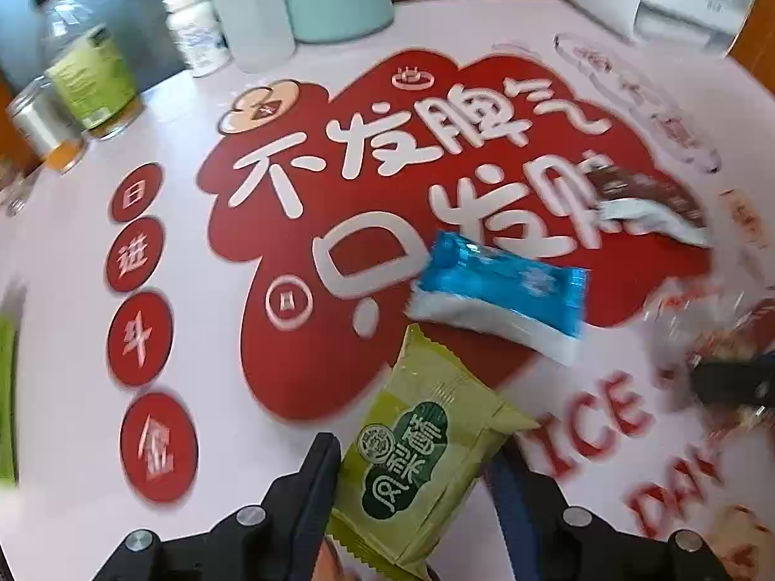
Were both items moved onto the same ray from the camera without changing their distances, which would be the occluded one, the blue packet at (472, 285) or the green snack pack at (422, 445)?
The blue packet.
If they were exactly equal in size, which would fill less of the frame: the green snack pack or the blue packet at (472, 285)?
The blue packet.
